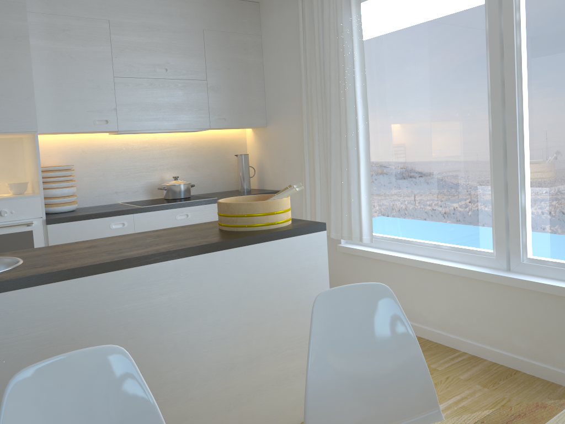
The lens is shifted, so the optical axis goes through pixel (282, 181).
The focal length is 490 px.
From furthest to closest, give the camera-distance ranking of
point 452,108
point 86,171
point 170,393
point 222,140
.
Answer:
point 222,140
point 86,171
point 452,108
point 170,393

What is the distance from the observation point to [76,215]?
11.5 feet

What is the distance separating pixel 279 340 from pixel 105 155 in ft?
8.42

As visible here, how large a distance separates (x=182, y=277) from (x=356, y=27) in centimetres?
232

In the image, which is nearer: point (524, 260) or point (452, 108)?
point (524, 260)

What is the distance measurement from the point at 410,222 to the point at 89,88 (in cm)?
257

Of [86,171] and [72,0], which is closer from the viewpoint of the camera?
[72,0]

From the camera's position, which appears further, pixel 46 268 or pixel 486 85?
pixel 486 85

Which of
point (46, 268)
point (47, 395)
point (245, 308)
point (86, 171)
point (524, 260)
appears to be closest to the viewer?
point (47, 395)

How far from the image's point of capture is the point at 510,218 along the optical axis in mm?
2800

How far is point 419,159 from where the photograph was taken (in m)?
3.32

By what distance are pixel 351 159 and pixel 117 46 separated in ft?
6.59

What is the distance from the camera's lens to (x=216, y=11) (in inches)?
169

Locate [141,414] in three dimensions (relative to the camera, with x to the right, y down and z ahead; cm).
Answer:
(-33, 55, 115)

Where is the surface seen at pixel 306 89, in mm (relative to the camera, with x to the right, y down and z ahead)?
(197, -750, 4008)

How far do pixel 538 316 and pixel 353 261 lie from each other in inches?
56.4

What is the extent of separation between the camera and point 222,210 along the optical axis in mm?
2404

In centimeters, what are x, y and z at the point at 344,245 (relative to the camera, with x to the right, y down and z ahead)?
(49, 51, 383)

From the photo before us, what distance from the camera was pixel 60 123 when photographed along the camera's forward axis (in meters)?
3.57

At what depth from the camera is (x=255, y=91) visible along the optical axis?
179 inches

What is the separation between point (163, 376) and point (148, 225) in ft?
6.36

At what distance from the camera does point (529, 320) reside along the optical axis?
2.70 m

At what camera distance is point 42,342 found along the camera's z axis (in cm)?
170
